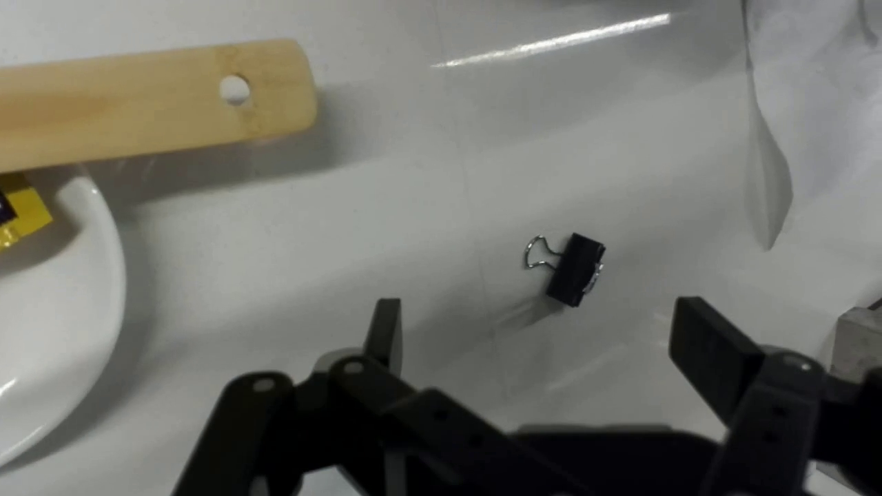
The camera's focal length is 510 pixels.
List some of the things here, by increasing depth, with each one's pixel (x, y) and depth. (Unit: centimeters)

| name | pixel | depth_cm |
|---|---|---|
| wooden spatula | [134, 105] | 12.1 |
| yellow wrapped snack | [23, 212] | 12.4 |
| white plate | [63, 285] | 14.1 |
| black binder clip | [579, 267] | 23.3 |
| clear plastic bag | [817, 64] | 29.0 |

